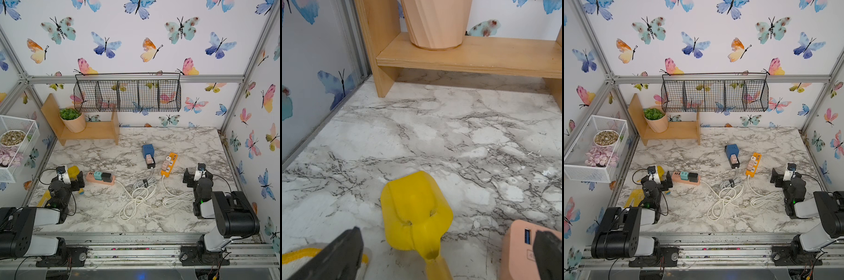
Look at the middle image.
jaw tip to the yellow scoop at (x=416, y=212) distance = 0.09 metres
